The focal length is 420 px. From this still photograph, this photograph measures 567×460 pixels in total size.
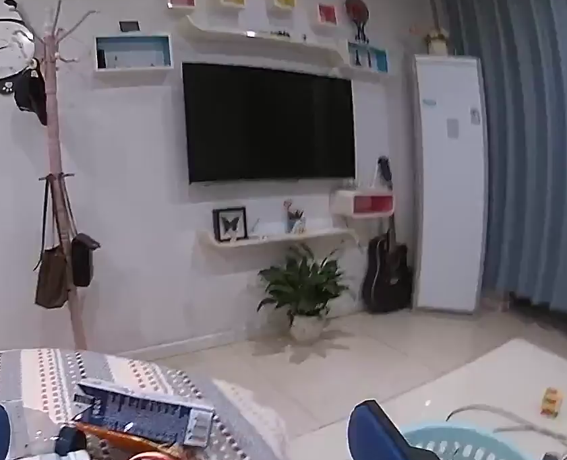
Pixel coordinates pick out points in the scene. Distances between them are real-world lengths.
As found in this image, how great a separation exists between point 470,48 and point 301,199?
5.675 feet

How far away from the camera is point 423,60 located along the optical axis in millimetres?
2384

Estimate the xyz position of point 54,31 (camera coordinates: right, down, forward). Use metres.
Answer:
(-0.839, -0.837, 1.337)

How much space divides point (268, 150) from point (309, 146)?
0.864 ft

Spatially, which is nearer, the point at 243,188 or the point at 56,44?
the point at 56,44

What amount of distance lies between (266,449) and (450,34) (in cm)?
313.8

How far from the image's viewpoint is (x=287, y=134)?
2.165m

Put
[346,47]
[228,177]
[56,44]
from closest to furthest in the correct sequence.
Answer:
[56,44] < [228,177] < [346,47]

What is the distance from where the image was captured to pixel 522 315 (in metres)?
2.540

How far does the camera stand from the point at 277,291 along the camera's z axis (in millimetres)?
2109

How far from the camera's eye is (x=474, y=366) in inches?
45.67

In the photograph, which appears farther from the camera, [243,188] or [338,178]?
[338,178]

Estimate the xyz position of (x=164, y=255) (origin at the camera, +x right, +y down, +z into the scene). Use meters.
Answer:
(-0.566, 0.119, 1.932)

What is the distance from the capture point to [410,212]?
9.216 feet

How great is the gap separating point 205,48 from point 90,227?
1.052 metres

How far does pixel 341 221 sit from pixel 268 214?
51.2 cm

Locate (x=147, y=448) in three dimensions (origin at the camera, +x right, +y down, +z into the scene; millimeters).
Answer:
(-102, 173, 282)

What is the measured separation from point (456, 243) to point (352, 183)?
0.765 metres

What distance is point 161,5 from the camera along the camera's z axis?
5.849ft

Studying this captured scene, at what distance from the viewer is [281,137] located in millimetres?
2148

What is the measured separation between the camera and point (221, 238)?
2059 millimetres

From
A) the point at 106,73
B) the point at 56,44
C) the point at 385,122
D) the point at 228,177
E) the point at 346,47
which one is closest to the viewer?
the point at 56,44

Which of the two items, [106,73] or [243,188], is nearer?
[106,73]
